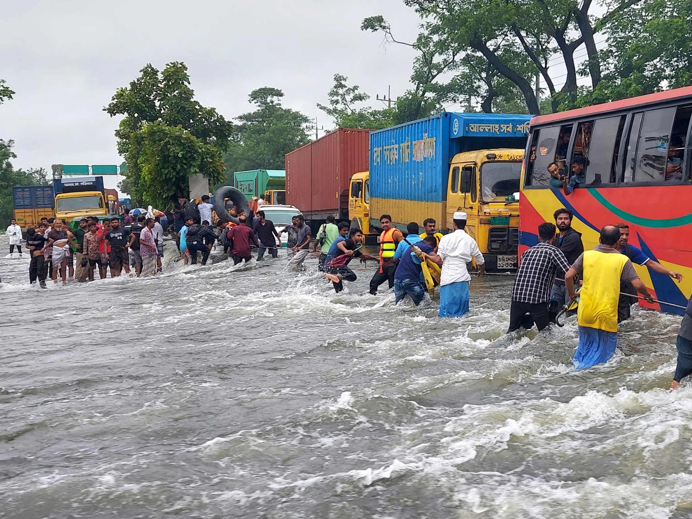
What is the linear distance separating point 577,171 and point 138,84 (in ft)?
95.1

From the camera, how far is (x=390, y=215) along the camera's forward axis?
23542mm

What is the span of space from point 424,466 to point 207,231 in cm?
1887

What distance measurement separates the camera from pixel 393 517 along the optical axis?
16.8 feet

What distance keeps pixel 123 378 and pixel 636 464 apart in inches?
225

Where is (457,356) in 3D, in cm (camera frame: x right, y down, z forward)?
(120, 105, 978)

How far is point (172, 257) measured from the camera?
27.9 meters

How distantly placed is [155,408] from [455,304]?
4.90m

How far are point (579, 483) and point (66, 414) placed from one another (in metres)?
4.66

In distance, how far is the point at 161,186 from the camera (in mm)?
36007

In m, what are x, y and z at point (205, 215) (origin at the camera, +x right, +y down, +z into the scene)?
(-4.13, -1.30, 27.58)

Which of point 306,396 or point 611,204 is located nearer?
point 306,396

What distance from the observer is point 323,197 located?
31.4m

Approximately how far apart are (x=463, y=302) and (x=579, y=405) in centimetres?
477

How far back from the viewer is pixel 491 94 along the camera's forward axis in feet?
125

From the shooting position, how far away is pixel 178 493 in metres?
5.74

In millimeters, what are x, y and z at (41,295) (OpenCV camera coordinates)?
(-6295, 742, 19675)

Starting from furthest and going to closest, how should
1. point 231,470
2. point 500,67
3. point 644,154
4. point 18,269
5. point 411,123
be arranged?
point 500,67 > point 18,269 > point 411,123 > point 644,154 > point 231,470

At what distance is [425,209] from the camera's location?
19946 millimetres

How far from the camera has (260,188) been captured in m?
50.8

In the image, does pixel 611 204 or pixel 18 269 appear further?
pixel 18 269

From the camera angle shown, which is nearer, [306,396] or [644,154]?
[306,396]

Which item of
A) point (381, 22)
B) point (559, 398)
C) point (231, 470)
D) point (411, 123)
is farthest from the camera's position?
point (381, 22)
